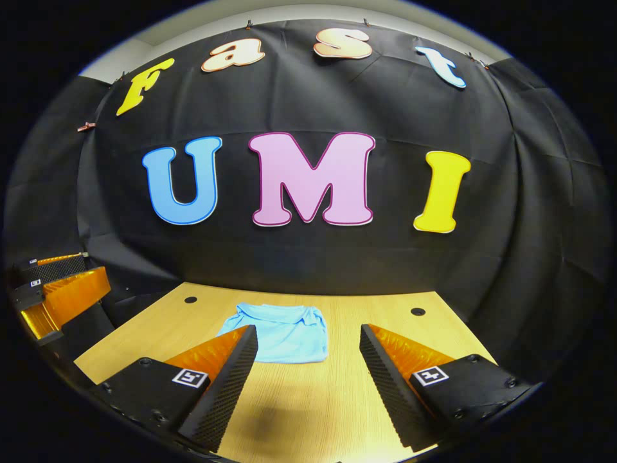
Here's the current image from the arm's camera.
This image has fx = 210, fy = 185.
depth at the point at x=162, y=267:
72 centimeters
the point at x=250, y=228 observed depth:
63 centimeters
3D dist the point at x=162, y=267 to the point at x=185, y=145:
58 centimeters
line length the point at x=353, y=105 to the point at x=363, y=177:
27 centimeters
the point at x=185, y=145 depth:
54 centimeters
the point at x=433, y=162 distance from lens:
52 centimeters
